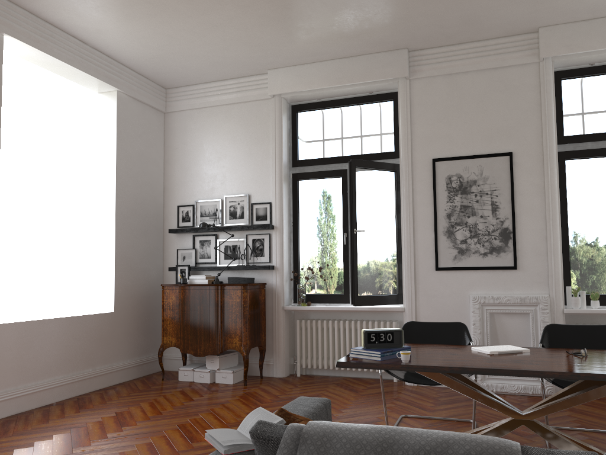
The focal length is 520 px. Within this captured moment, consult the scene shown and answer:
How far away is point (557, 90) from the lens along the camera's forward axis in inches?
238

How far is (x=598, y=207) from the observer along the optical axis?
19.2 ft

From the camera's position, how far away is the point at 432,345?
4.03 meters

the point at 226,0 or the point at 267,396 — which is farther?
the point at 267,396

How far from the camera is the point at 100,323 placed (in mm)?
6208

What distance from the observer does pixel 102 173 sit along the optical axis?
6620mm

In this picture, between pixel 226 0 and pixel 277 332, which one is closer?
pixel 226 0

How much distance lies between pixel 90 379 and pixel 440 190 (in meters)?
4.59

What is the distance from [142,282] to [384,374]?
11.1ft

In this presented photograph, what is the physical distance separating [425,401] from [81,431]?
3262 millimetres

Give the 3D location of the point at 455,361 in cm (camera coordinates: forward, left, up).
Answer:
(331, -96, -77)

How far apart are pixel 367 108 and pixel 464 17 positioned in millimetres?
1689

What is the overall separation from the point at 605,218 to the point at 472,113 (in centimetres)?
187

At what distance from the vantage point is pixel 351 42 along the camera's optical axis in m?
6.11

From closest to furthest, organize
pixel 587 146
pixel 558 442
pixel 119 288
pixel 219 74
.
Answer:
pixel 558 442, pixel 587 146, pixel 119 288, pixel 219 74

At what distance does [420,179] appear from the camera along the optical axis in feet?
20.6

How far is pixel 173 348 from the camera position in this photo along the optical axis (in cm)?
729

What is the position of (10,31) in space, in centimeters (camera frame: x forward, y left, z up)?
(511, 285, 202)

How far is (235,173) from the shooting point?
23.3 feet

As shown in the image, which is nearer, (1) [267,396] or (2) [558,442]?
(2) [558,442]

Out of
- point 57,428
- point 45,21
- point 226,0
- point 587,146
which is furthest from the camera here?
point 587,146

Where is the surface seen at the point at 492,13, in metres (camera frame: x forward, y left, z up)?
(5.46, -1.98, 2.35)

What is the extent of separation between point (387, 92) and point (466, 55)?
1058 millimetres
